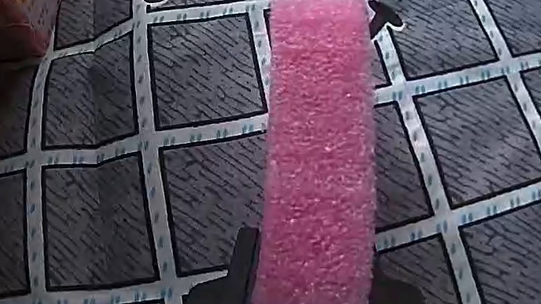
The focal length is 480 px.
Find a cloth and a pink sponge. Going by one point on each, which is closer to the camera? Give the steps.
Cloth: pixel (511, 59), depth ≈ 15.2 cm
Pink sponge: pixel (318, 155), depth ≈ 9.2 cm
Compare the depths: 9.2 < 15.2
Answer: pink sponge
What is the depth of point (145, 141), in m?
0.138
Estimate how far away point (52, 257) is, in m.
0.122
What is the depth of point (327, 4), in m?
0.104
